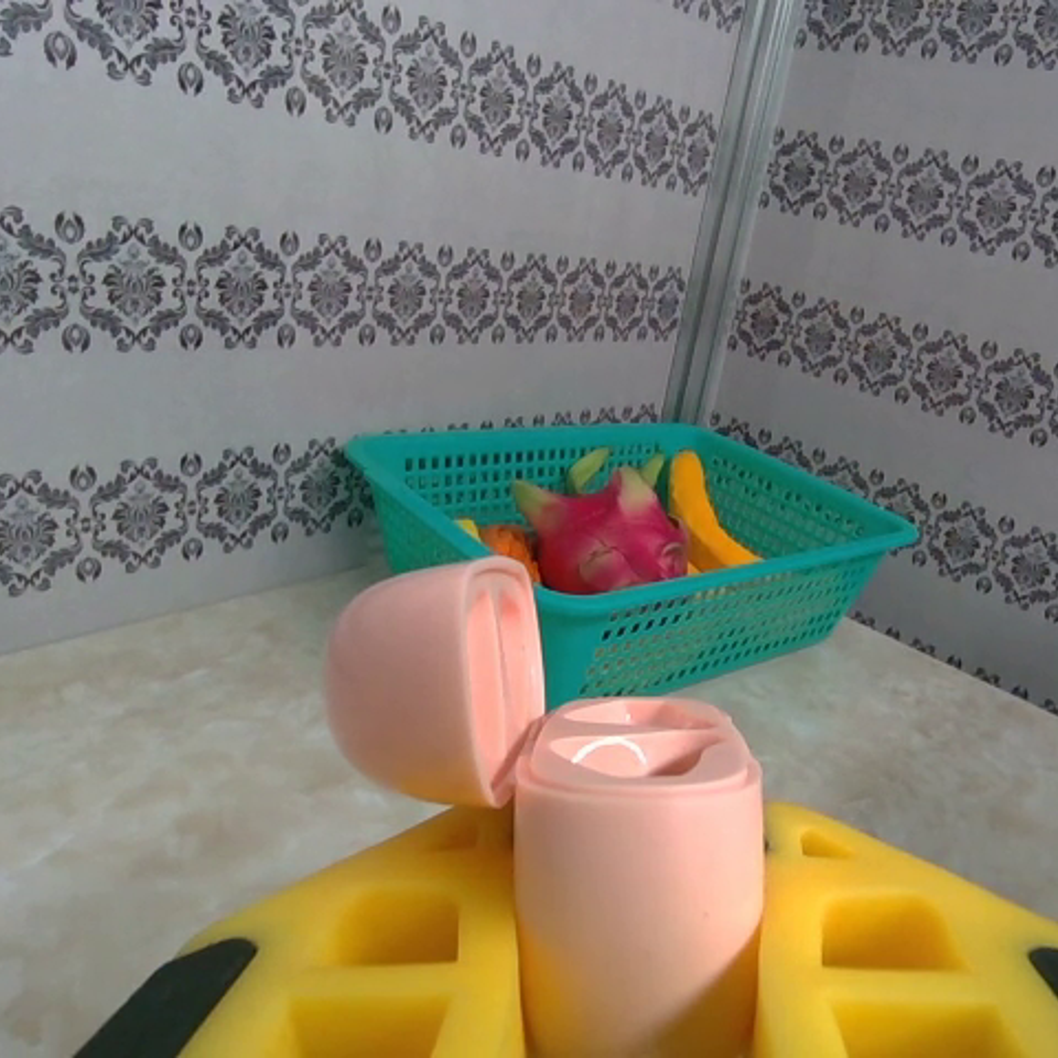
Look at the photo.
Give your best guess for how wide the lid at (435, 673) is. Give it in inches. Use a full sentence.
The width across the lid at (435, 673) works out to 0.8 inches.
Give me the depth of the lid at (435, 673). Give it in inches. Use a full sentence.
The camera is separated from the lid at (435, 673) by 3.0 inches.
